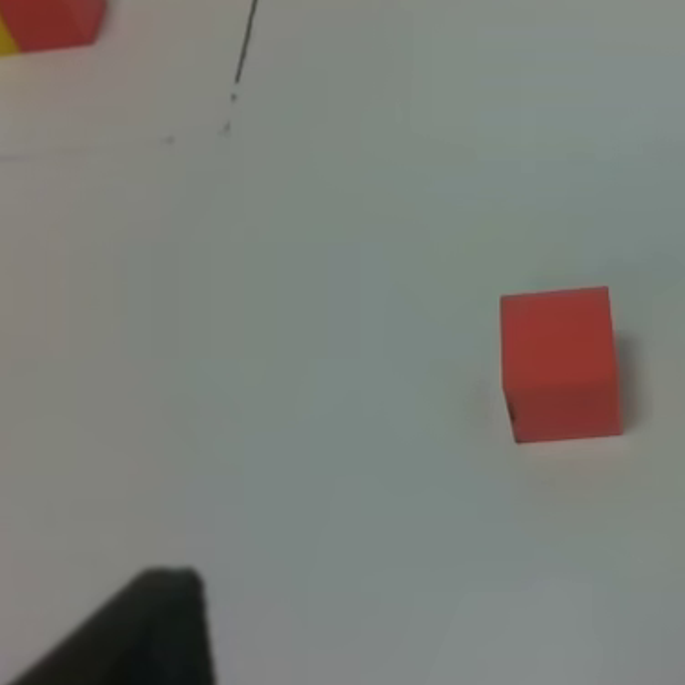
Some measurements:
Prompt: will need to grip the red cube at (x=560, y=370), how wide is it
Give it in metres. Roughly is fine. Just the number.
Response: 0.04

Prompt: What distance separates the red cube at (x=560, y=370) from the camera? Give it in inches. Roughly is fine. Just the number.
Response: 14

